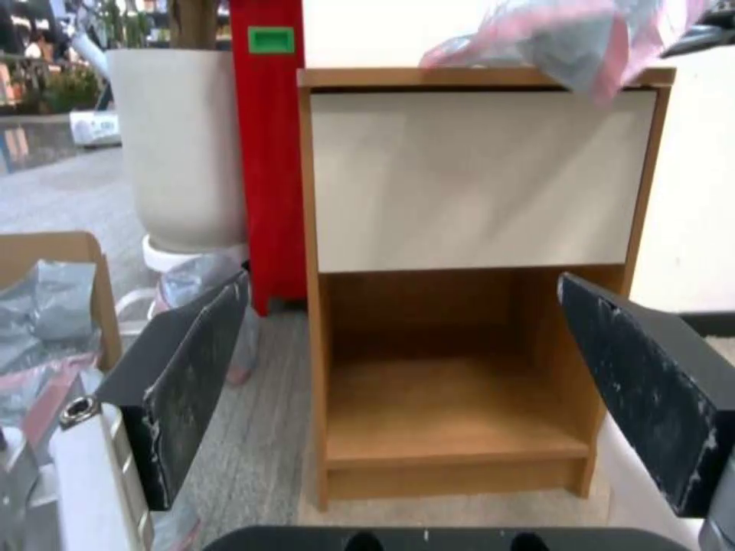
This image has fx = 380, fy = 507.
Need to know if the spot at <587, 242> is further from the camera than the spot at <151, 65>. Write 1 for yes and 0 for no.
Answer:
0
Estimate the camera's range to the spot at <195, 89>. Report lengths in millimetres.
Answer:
The picture puts the spot at <195, 89> at a depth of 891 mm.
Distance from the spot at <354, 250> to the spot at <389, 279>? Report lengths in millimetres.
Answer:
The actual distance between the spot at <389, 279> and the spot at <354, 250> is close to 341 mm.
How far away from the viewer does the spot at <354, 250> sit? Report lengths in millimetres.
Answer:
The distance from the camera to the spot at <354, 250> is 426 mm.
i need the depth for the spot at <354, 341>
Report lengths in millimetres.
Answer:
The camera sees the spot at <354, 341> at a depth of 735 mm.
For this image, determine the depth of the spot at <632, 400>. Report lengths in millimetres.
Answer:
The depth of the spot at <632, 400> is 88 mm.
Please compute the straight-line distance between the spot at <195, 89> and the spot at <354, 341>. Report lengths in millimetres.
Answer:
The spot at <195, 89> and the spot at <354, 341> are 598 mm apart.
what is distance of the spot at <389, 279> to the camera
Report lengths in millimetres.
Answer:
From the look of it, the spot at <389, 279> is 761 mm from the camera.
